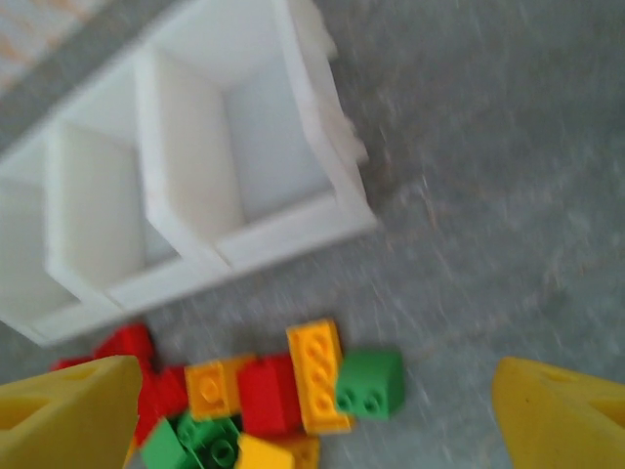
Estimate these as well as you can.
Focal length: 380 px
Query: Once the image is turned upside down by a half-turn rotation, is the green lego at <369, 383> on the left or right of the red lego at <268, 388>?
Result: Left.
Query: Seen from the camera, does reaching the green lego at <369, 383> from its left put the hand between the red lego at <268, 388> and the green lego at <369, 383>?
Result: Yes.
